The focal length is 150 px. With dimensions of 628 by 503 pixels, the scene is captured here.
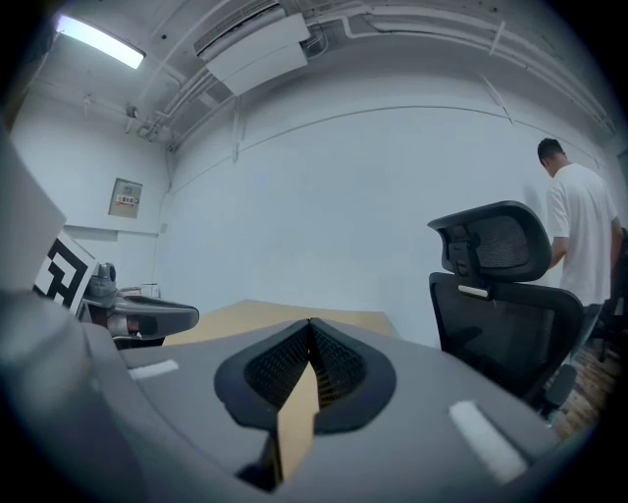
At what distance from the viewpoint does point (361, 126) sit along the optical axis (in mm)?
892

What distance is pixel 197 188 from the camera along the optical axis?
5.053 feet

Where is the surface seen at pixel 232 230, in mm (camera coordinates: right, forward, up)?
(-717, 1227, 160)

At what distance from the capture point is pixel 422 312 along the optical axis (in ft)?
2.336

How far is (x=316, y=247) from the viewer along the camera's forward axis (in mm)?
947

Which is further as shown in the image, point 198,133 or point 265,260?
point 198,133

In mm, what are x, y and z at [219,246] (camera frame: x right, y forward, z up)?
(-885, 1279, 22)

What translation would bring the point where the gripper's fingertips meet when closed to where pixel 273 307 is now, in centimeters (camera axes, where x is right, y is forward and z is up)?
(-25.6, 83.2, -33.9)

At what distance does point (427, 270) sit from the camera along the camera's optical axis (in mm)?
723

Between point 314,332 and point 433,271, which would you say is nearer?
point 314,332

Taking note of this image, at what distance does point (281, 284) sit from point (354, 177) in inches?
34.48

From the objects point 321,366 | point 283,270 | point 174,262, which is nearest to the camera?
point 321,366

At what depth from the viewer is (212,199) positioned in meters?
1.385

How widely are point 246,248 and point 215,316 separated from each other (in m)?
0.577

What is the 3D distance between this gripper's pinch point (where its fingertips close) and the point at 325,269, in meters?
0.818

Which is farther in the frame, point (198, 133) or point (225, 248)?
point (198, 133)

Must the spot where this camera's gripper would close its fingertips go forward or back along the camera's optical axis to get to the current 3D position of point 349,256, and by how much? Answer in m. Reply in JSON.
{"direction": "forward", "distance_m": 0.770}

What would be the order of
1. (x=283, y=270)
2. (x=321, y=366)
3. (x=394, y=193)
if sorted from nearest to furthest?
(x=321, y=366) < (x=394, y=193) < (x=283, y=270)

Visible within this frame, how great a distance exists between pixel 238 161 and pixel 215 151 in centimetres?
59.8

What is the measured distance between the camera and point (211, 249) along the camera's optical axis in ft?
4.341

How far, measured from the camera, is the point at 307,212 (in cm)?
98.7

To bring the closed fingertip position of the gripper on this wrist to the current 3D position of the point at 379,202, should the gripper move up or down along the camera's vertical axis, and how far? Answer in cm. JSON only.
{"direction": "up", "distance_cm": 32.9}

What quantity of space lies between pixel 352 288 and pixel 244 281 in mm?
841

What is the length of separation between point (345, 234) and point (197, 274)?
1.607 m

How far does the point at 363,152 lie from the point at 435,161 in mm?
482

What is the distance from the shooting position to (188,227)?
1.536 meters

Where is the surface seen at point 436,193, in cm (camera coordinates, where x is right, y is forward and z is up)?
(74.8, 71.8, 33.5)
